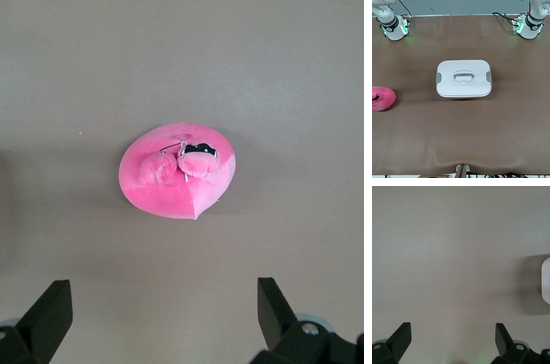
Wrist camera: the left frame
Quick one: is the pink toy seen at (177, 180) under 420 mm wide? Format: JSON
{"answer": true}
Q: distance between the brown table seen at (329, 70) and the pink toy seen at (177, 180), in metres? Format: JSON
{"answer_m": 0.330}
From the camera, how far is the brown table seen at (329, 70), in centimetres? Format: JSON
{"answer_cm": 53.6}
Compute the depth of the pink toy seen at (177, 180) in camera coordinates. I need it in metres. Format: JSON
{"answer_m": 0.446}
